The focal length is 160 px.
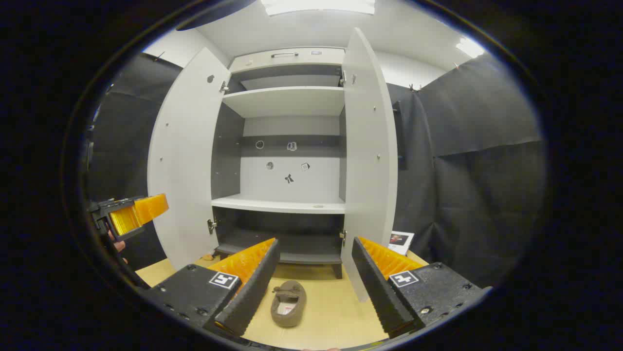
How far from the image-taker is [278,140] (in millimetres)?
731

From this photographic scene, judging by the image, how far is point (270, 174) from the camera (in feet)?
2.423

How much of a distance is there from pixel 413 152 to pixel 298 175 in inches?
33.98

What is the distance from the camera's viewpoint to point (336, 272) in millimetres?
477

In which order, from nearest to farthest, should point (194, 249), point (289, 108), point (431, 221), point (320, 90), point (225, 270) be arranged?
1. point (225, 270)
2. point (194, 249)
3. point (320, 90)
4. point (289, 108)
5. point (431, 221)

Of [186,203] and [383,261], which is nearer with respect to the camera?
[383,261]

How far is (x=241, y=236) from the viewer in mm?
594

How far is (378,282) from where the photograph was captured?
0.071 metres

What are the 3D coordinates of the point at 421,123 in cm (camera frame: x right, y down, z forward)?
(86.7, -49.9, 93.5)

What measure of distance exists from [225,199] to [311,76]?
0.697m

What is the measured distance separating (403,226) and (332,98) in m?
1.061

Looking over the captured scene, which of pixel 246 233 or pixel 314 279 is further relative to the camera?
pixel 246 233

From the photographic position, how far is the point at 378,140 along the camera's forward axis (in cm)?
23.0

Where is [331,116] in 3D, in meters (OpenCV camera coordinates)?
(0.095, -0.350, 0.711)

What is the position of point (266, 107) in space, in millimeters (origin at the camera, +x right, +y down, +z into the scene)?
(-200, -357, 599)

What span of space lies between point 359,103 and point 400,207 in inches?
37.28

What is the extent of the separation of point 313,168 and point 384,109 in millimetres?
543

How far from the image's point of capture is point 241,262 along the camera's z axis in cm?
9.4

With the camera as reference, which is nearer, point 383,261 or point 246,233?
point 383,261

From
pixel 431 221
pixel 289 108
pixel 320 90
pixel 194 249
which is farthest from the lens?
pixel 431 221

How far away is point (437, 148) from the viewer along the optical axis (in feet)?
2.834

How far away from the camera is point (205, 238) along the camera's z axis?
1.319 ft

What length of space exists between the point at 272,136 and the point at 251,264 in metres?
0.725
